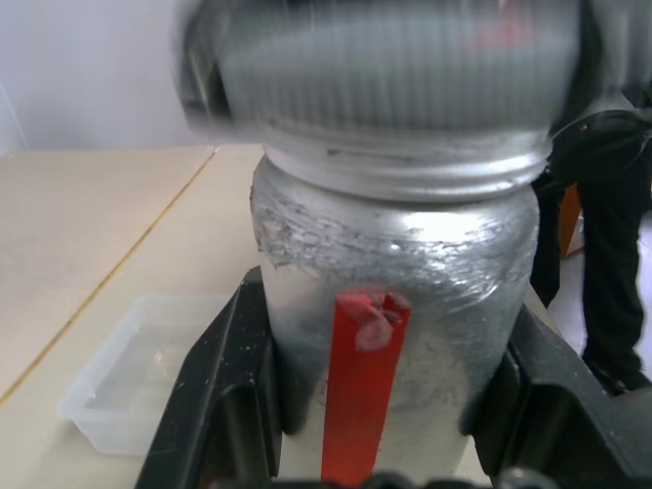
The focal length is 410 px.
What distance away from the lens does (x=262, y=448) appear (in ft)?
0.214

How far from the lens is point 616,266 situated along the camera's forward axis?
85.3 centimetres

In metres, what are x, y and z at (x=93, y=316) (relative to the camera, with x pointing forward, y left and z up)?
(0.338, 0.197, -0.061)

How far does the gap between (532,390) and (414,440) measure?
0.021 metres

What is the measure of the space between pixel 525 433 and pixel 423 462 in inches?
0.75

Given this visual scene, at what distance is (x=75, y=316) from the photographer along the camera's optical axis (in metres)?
0.341

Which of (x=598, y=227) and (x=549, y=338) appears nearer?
(x=549, y=338)

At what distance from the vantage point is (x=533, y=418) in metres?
0.062

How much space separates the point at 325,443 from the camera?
0.222 feet

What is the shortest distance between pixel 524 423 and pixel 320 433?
0.108 ft

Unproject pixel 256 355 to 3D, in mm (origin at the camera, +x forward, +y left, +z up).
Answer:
(63, 11, -17)

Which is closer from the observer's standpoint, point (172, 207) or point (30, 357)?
point (30, 357)

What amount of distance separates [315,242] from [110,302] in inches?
14.09

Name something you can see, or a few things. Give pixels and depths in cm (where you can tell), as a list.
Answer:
- lid (388, 76)
- clear box (132, 372)
- jar (394, 292): 5.4 cm

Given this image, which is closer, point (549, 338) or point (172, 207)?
point (549, 338)

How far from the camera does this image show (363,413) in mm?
63

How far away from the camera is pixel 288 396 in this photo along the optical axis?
69mm

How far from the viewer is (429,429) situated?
66mm
